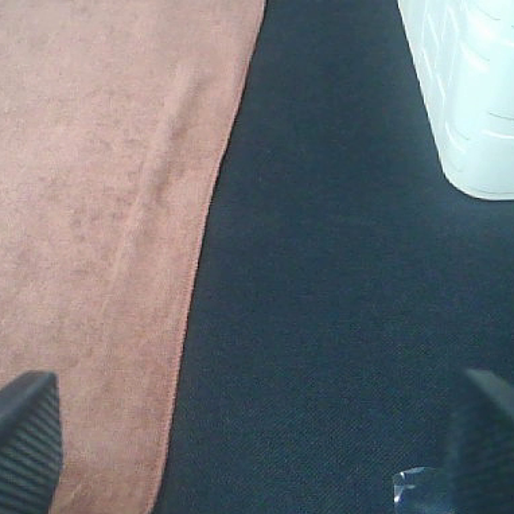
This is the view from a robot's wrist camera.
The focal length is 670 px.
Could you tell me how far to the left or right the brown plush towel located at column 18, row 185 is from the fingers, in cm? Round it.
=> 16 centimeters left, approximately.
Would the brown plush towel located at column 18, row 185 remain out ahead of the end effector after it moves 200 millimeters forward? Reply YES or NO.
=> YES
